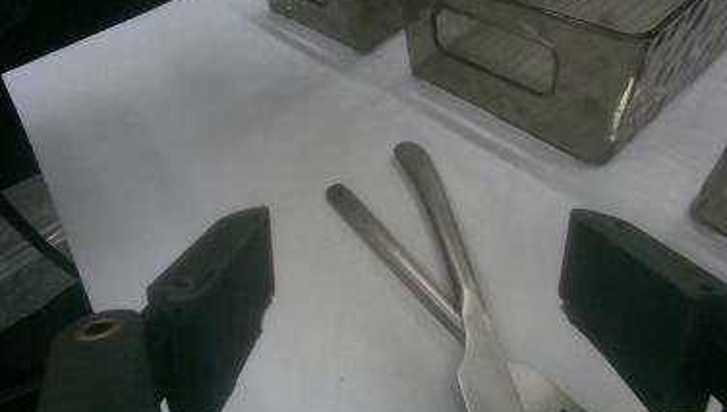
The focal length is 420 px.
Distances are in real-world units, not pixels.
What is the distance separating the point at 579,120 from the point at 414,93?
0.380 feet

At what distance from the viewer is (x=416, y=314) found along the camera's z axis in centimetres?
18.9

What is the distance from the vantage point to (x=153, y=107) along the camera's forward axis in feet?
1.11

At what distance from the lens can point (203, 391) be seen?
7.1 cm

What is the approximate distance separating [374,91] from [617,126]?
0.16 meters

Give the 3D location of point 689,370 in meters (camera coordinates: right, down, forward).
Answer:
(0.053, 0.027, 0.066)

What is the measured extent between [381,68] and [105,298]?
0.762 ft

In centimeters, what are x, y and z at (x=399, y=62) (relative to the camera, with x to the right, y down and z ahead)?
(2.7, -10.8, 31.6)

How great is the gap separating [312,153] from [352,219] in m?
0.07

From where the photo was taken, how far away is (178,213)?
258 mm

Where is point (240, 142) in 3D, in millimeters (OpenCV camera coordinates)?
(-84, -44, 291)

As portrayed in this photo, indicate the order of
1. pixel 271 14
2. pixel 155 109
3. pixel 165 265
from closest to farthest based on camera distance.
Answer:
pixel 165 265 → pixel 155 109 → pixel 271 14

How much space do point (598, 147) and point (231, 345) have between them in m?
0.20

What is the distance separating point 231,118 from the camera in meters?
0.31

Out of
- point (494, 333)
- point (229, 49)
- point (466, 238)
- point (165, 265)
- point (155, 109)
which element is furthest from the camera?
point (229, 49)

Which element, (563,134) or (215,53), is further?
(215,53)

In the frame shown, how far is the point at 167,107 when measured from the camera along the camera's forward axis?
33.6cm

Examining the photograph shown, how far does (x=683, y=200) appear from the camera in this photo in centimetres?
19.8

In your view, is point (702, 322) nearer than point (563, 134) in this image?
Yes

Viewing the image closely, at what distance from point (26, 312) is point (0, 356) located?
0.99 meters

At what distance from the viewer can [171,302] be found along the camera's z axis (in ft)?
0.21

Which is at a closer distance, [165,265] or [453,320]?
[453,320]

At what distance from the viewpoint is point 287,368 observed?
0.18 meters
